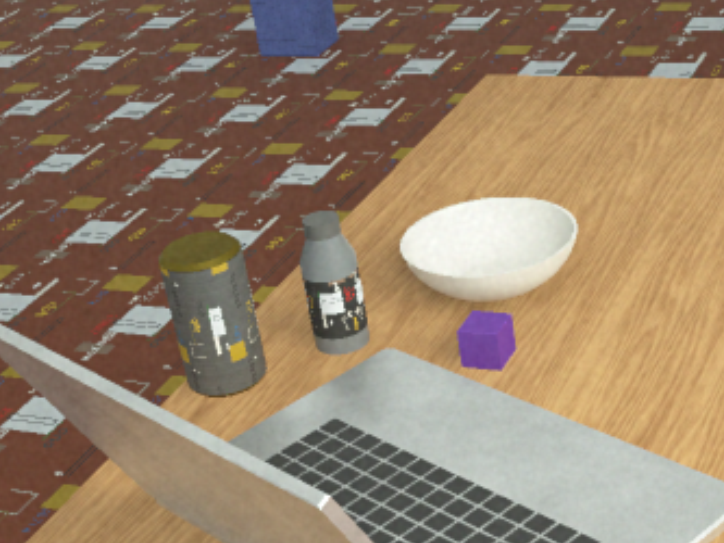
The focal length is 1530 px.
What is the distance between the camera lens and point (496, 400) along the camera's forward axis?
1155 millimetres

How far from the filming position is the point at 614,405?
1146mm

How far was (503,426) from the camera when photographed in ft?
3.679

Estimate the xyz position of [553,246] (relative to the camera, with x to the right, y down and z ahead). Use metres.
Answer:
(0.170, -0.022, 1.358)

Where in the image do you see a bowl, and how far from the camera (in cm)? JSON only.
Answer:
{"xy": [490, 246], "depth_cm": 139.4}

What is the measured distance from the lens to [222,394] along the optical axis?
1.241 meters

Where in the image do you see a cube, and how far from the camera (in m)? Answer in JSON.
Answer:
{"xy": [485, 339], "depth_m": 1.207}

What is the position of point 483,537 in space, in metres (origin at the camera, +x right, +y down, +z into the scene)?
(0.080, 0.176, 1.005)

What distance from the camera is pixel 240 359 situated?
1233 mm

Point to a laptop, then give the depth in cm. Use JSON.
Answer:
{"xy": [431, 491], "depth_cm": 106.2}

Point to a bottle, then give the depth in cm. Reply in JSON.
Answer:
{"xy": [333, 285], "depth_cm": 125.1}

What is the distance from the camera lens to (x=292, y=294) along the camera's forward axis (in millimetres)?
1393

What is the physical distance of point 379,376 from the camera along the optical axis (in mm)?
1214

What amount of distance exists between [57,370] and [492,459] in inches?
13.24

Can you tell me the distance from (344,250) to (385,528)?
0.957 feet

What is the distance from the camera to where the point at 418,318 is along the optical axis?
131.6 cm
